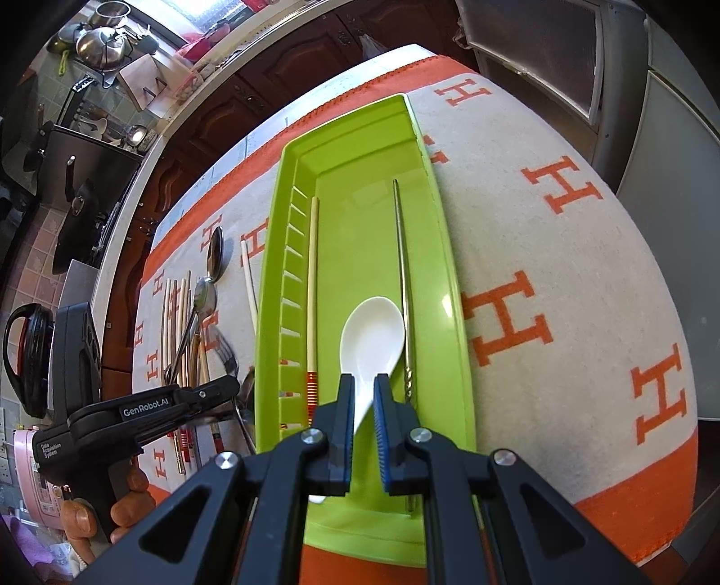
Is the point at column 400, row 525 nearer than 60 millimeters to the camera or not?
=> No.
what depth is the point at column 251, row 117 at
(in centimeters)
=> Roughly 72.6 centimeters from the viewpoint.
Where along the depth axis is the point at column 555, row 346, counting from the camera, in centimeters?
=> Roughly 12.2 centimeters from the viewpoint.
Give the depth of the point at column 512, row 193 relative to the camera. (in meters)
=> Approximately 0.156 meters.
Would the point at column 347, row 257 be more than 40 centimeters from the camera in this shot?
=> No.
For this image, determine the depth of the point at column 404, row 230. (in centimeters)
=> Around 18.4 centimeters.
